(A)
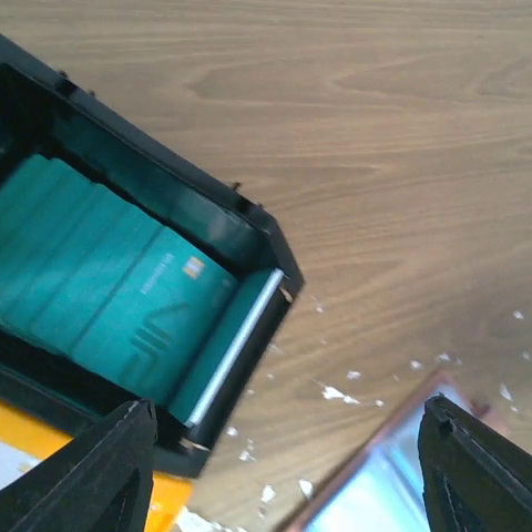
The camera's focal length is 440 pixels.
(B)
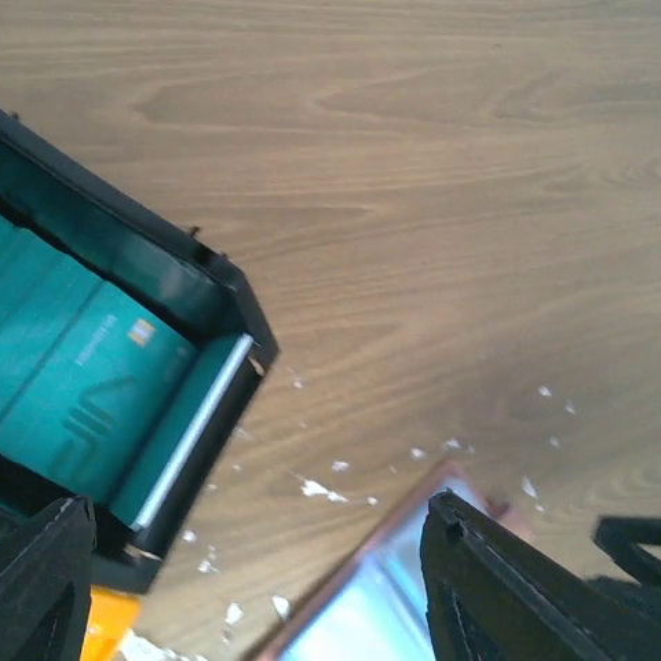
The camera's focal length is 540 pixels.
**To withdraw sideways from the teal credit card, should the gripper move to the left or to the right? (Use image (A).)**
Right.

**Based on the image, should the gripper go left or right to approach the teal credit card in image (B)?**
Left.

